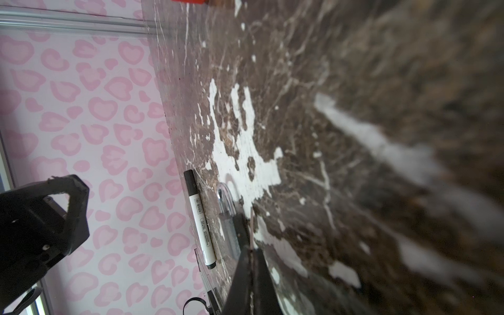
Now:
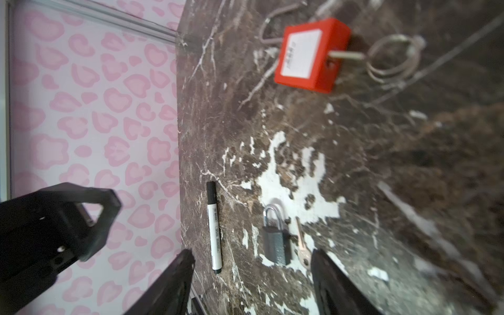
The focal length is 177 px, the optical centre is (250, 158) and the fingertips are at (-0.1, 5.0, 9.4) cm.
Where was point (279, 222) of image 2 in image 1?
[229, 206]
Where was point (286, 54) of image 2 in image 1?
out of view
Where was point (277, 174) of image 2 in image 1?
[222, 141]
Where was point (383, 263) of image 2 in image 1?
[347, 254]
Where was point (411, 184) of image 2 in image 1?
[367, 73]
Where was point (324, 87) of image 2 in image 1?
out of view
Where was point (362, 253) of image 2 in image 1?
[316, 238]
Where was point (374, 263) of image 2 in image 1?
[334, 254]
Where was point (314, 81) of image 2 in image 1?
out of view
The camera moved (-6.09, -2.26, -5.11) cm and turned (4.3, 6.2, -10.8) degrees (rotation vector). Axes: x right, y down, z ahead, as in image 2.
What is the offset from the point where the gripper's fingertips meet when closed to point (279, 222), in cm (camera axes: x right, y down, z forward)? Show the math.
Match in image 1: (229, 206)
Lens distortion: small
Without the rotation = (229, 206) rotated by (-4.3, -6.2, 10.8) degrees = (198, 215)
Parallax in x = 198 - 279 = -81 px
Pixels from centre = 198 - 250 = -52 px
Depth = (focal length · move right - pixels from centre · move ahead) / parallax = (177 · (-6.09) - (-52) · (-5.11)) / (-81) = (-1077.93 - 265.72) / (-81) = -1343.65 / (-81) = 16.6 cm
Right of the camera ≈ 2.7 cm
Down from the camera ≈ 5.7 cm
From the fingertips = (right, down, depth) - fingertips = (2.7, 5.7, 16.6) - (-0.1, 5.0, 9.4) = (2.8, 0.7, 7.2) cm
Between the fingers? no
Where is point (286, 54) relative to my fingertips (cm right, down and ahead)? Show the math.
Match in image 1: out of view, so can't triangulate
Depth by eye ≈ 13.8 cm
Right of the camera ≈ 2.8 cm
Down from the camera ≈ -7.6 cm
From the fingertips = (right, down, depth) - fingertips = (2.8, -7.6, 13.8) - (-0.1, 5.0, 9.4) = (2.9, -12.6, 4.4) cm
Between the fingers? no
